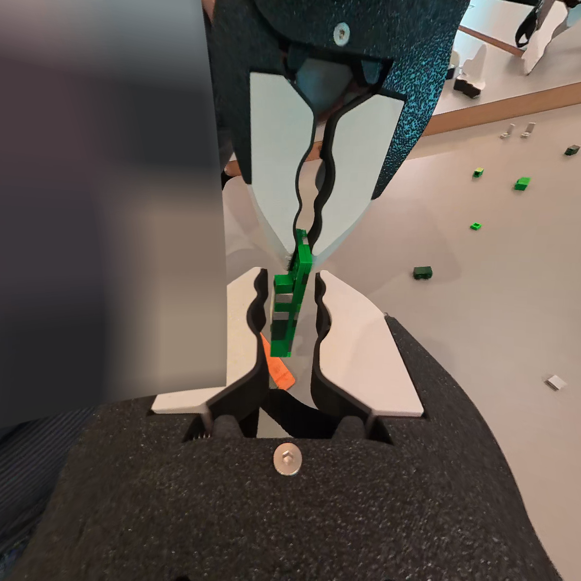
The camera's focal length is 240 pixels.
Question: Where along the depth axis is the surface at [504, 386], counting from the camera? Measure in m.
Answer: 0.188 m

Question: depth from camera for the surface at [260, 4]
Measure in m.
Answer: 0.082 m

Question: Depth difference? the surface at [564, 397] vs. the surface at [20, 570]. Measure in m.
Answer: 0.136 m

Question: From this vantage point, how far off is the surface at [500, 441]? Measure in m.
Answer: 0.170 m

Question: Depth reading at the surface at [364, 26]? Measure in m.
Answer: 0.086 m

Question: So how far away from us is the surface at [510, 101] in this picture? Measure in m.
Answer: 0.383 m

